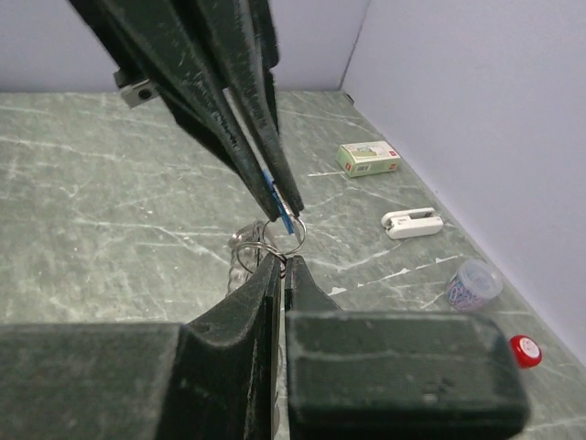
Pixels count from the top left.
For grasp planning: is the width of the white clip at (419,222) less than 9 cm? Yes.
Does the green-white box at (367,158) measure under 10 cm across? Yes.
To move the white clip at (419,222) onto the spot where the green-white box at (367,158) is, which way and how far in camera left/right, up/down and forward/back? Left by 7.1 cm, up by 11.6 cm, forward by 7.3 cm.
